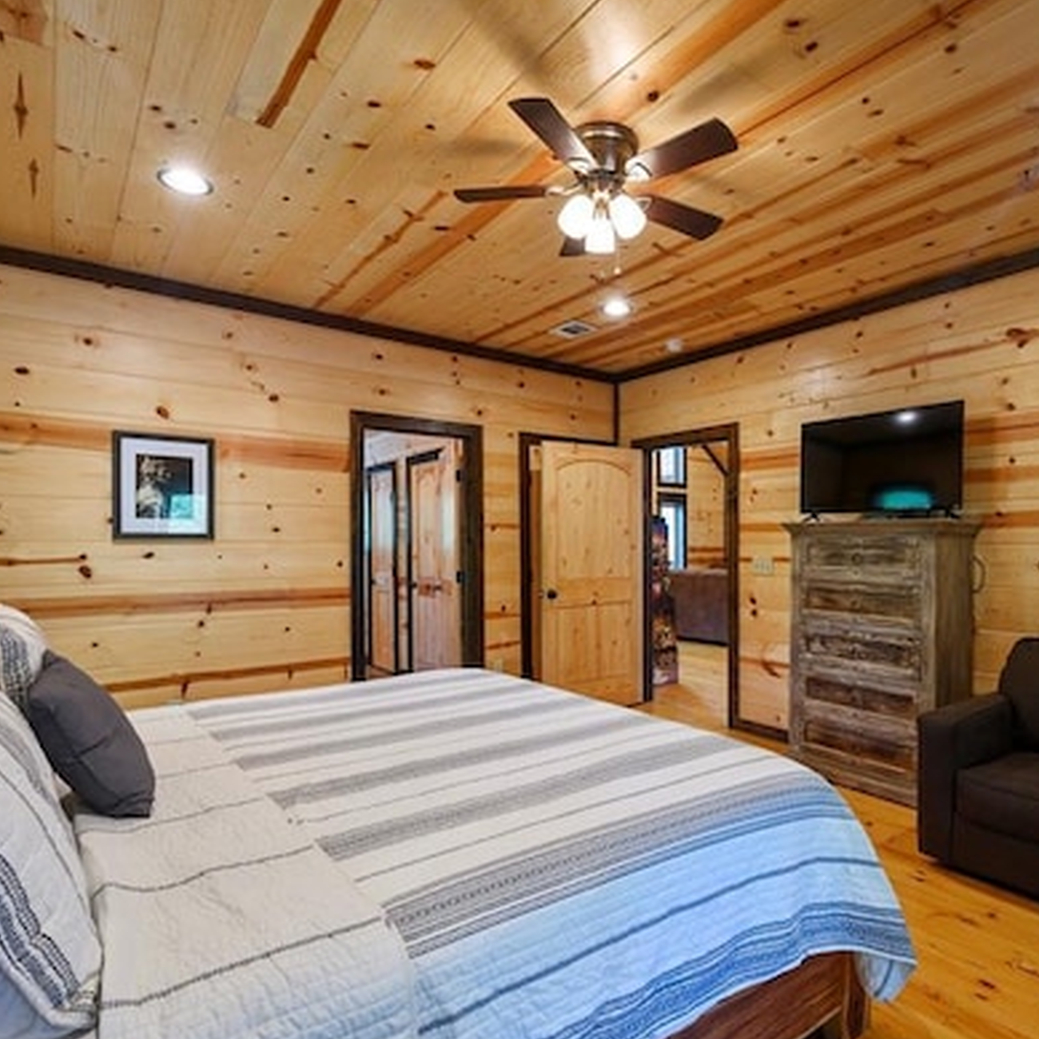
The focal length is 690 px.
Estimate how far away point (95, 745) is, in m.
1.470
